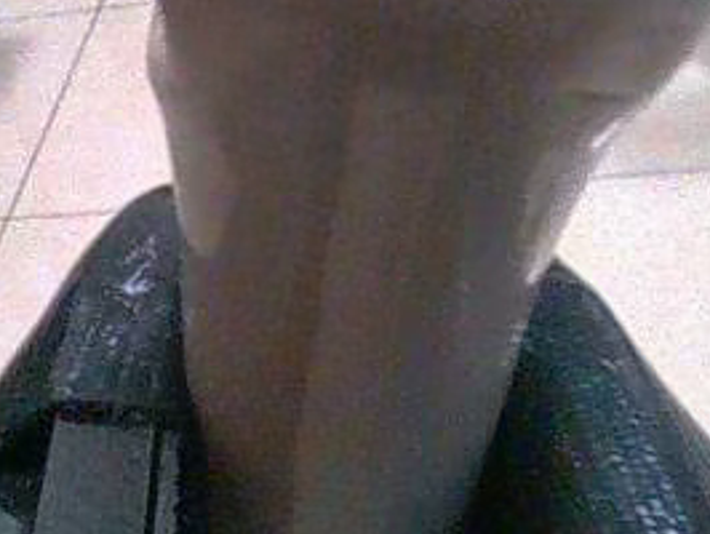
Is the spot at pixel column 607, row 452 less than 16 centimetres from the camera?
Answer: yes
